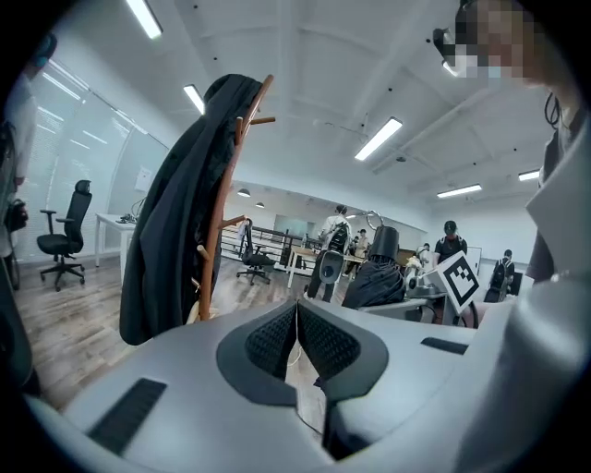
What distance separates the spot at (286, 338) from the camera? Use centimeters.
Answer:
around 8.8 centimeters
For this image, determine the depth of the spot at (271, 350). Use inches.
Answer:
around 2.9 inches
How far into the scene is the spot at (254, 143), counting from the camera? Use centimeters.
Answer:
around 340.3 centimeters
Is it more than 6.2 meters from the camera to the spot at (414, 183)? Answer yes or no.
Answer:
no
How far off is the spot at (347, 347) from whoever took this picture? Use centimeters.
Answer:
around 5.9 centimeters
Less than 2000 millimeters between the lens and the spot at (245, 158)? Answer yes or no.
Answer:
no
